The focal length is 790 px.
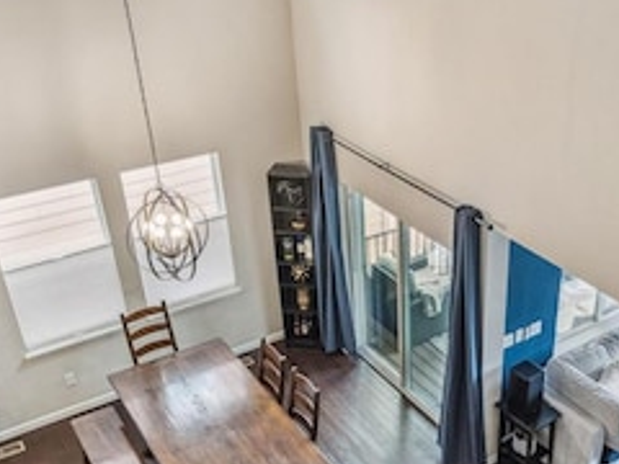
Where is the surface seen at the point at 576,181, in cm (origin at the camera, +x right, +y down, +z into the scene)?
(146, -28, 415)

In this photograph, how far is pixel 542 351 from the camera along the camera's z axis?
21.4 ft

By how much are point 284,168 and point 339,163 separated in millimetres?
514

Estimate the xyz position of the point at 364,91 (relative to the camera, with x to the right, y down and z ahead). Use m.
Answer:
(0.44, -1.03, 5.95)

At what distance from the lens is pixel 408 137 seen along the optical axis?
5604 millimetres

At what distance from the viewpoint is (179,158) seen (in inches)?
262

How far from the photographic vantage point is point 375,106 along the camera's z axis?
19.3 ft

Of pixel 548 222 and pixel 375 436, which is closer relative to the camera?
pixel 548 222

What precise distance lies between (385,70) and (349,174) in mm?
1242

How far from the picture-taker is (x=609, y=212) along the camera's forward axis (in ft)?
13.0

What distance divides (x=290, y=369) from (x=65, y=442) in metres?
2.01

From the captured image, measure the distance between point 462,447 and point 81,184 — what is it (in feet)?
11.4

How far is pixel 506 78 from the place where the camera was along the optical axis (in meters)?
4.46

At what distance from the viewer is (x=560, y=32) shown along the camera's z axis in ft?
13.1

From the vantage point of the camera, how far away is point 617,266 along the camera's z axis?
400 cm

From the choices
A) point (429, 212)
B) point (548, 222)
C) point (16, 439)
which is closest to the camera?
point (548, 222)

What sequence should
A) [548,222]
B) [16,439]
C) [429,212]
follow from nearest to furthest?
[548,222], [429,212], [16,439]

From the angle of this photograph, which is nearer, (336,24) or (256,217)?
(336,24)

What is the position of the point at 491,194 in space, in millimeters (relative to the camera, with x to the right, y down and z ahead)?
(1160, -239, 4920)

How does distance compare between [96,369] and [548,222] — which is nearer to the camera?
[548,222]

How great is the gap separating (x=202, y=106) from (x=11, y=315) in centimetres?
211

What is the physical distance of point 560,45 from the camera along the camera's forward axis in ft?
13.2

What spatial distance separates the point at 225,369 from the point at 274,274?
1.66m
